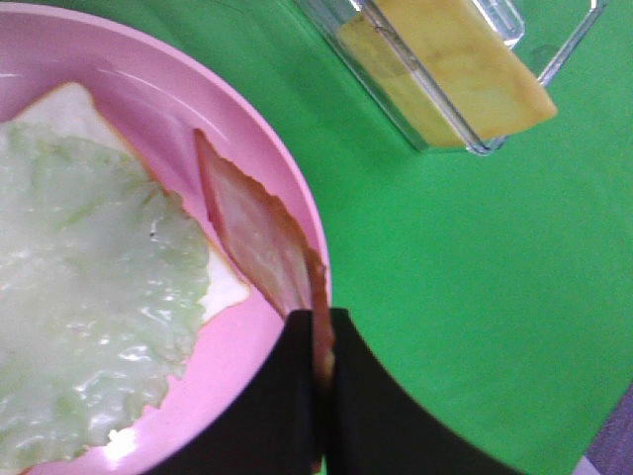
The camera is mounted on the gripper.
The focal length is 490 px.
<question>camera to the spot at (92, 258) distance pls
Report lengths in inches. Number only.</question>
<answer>7.0</answer>
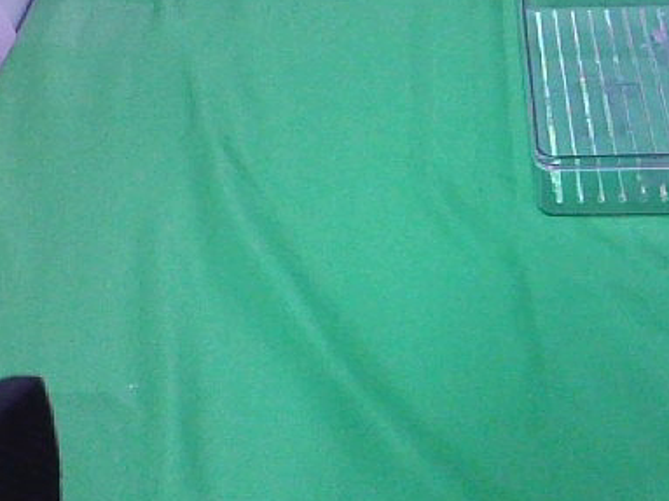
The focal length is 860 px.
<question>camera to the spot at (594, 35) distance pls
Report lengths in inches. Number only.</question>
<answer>20.7</answer>
